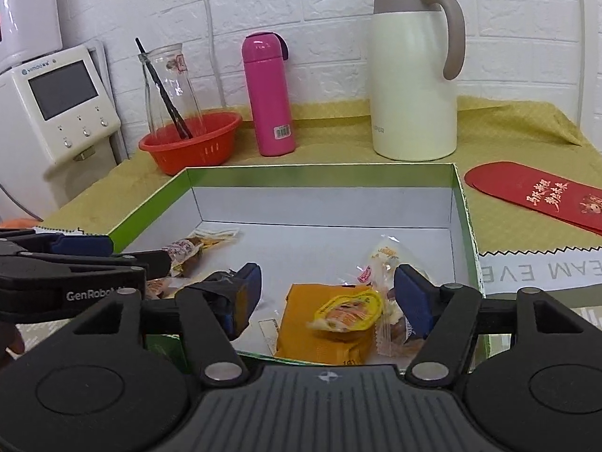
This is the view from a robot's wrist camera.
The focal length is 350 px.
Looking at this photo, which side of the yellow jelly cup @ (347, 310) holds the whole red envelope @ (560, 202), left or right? Right.
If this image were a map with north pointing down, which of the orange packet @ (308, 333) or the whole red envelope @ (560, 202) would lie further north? The orange packet.
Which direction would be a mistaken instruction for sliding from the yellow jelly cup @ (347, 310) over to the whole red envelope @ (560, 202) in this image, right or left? Left.
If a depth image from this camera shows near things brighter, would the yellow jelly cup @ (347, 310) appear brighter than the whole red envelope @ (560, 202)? Yes.
